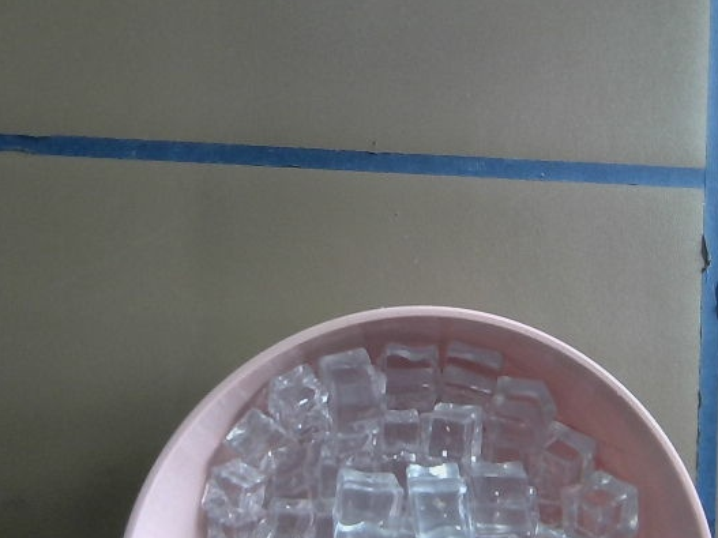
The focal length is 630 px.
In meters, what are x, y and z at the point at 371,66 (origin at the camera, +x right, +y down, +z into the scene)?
(0.006, -0.101, 0.316)

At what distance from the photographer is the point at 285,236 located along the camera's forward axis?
31.3 centimetres

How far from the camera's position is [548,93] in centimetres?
31.4

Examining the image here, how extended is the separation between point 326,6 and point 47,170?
6.29 inches

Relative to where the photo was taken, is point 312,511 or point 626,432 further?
point 312,511

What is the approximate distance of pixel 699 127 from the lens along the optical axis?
31.3 centimetres

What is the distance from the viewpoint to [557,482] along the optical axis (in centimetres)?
25.3

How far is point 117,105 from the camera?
1.041ft

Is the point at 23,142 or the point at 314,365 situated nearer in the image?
the point at 314,365

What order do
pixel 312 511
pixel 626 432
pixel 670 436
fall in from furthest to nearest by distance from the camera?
pixel 670 436 → pixel 312 511 → pixel 626 432

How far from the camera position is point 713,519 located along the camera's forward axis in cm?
30.5

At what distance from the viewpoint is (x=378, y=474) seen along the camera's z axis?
0.254 metres

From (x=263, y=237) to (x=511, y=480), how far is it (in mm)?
161

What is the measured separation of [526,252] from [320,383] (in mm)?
126

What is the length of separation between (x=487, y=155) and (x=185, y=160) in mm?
149

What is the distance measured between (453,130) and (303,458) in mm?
172

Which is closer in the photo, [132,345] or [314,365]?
[314,365]

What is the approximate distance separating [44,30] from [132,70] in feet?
0.157

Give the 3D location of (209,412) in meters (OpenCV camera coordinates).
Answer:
(-0.051, 0.049, 0.217)

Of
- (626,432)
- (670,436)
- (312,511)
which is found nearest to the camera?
(626,432)

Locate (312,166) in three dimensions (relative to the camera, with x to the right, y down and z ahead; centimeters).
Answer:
(-2.3, -5.1, 31.5)

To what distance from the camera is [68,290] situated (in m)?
0.314

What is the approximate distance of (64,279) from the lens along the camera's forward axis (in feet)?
1.031
